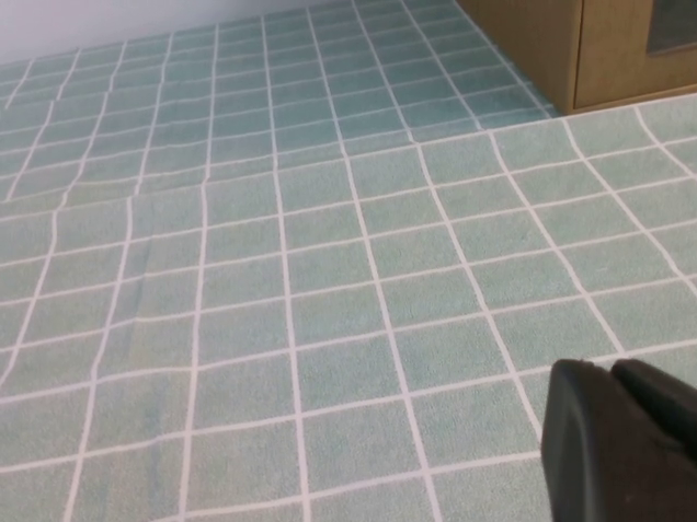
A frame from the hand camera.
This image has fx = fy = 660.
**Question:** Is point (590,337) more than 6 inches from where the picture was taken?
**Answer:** yes

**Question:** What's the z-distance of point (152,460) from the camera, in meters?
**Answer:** I'd estimate 0.285 meters.

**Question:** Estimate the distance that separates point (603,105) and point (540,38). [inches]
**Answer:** About 2.7 inches apart.

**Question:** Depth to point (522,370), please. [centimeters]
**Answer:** The camera is 30.1 centimeters from point (522,370).

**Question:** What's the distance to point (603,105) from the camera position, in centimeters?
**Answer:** Approximately 45.8 centimeters.

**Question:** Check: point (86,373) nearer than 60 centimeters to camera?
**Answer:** yes

